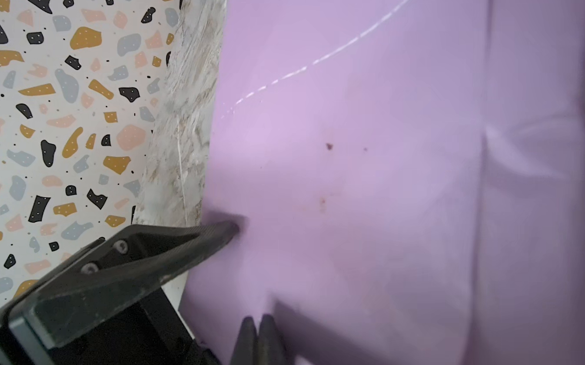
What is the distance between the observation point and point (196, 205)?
1.139ft

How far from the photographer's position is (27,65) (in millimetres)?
495

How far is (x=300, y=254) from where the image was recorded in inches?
3.81

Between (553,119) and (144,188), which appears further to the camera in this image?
(144,188)

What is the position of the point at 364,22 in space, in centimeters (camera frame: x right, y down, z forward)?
(1.9, -4.0, 7.9)

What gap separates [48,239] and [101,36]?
417 millimetres

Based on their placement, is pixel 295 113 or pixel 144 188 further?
pixel 144 188

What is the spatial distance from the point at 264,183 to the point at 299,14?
0.057 meters

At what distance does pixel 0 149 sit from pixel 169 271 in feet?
2.092

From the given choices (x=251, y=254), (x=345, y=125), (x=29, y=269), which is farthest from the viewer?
(x=29, y=269)

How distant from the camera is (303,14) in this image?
0.095 meters

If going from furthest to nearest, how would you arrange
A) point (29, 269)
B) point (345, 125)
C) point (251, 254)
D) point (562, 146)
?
point (29, 269)
point (251, 254)
point (345, 125)
point (562, 146)

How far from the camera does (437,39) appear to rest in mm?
65

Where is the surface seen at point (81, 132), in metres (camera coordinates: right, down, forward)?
(-0.449, -0.099, 0.567)

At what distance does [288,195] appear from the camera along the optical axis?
10.1cm

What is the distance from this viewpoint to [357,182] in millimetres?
80

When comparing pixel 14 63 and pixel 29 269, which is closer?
pixel 14 63

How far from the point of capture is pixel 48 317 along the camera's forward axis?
0.332 feet

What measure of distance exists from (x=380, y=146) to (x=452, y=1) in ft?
0.104

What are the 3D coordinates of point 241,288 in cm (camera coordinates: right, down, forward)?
(-2.1, 4.0, 11.9)

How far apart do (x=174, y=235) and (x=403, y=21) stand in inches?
4.85

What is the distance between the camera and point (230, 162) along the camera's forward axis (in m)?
0.130

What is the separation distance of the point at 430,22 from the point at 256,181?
0.074 metres
